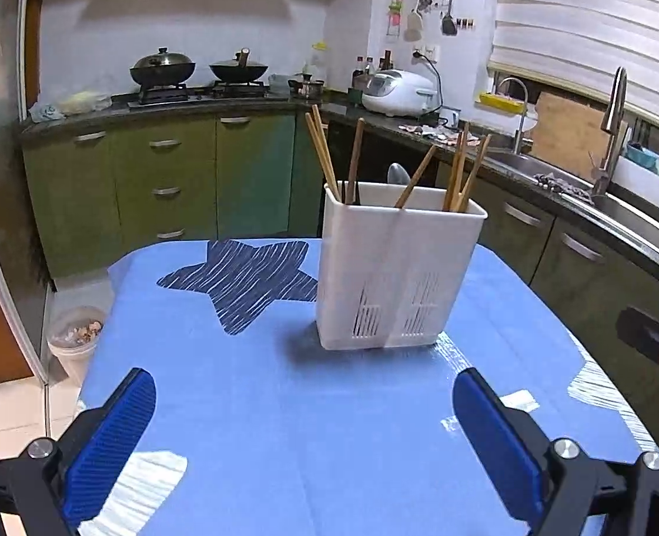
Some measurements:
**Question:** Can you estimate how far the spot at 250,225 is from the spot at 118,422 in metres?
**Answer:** 1.83

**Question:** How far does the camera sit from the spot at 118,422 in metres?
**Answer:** 0.08

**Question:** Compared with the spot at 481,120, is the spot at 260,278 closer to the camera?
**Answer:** Yes.

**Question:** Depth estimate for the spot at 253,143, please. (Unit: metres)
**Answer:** 1.60

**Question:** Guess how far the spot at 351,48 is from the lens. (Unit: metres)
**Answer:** 1.85

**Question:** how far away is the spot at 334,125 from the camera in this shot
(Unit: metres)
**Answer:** 1.41

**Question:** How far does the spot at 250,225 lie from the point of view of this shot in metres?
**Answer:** 1.85

